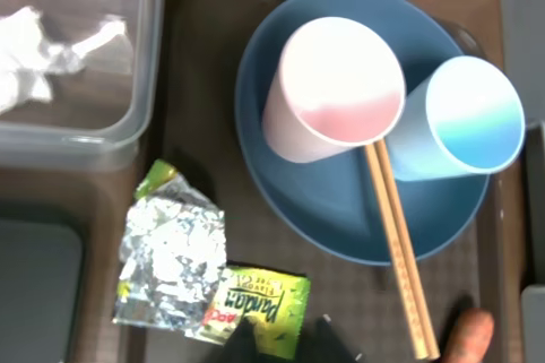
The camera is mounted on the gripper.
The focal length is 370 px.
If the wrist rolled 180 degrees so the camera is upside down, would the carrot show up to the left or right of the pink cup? left
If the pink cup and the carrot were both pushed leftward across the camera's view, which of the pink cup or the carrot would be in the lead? the pink cup
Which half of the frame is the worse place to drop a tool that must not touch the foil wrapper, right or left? left
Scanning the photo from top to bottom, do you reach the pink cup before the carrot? yes
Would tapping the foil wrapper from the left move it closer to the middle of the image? yes
